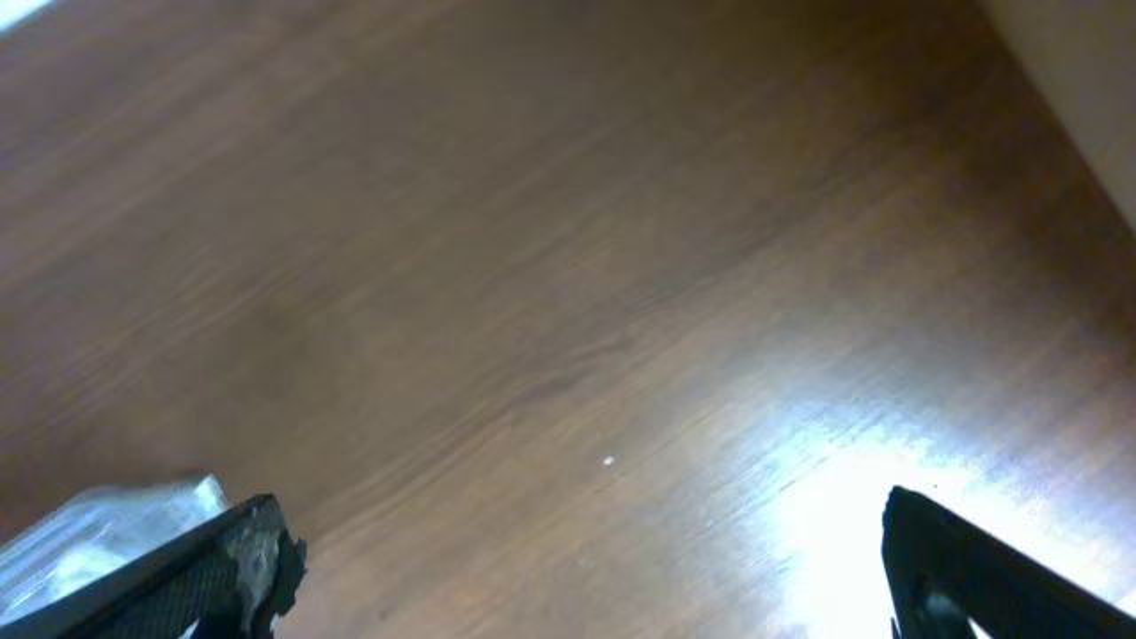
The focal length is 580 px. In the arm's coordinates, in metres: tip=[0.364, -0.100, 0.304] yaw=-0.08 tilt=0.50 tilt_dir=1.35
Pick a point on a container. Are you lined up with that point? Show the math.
Container: at (98, 529)
Where the gripper would land: (531, 395)
Error right in the image ≈ -0.225 m
Error up in the image ≈ -0.063 m
Image right, in the arm's axes = (cos(yaw), sin(yaw)) = (cos(-0.08), sin(-0.08)) = (0.997, -0.080)
Image up, in the arm's axes = (-sin(yaw), cos(yaw)) = (0.080, 0.997)
Move = error right × image right + error up × image up = -0.225 × (0.997, -0.080) + (-0.063) × (0.080, 0.997) = (-0.229, -0.045) m
New position = tip + move = (0.364, -0.100) + (-0.229, -0.045) = (0.135, -0.145) m
Length of the move = √((-0.229)² + (-0.045)²) = 0.233 m
Lined up (within 0.02 m)? 0.233 ≥ 0.02, so no
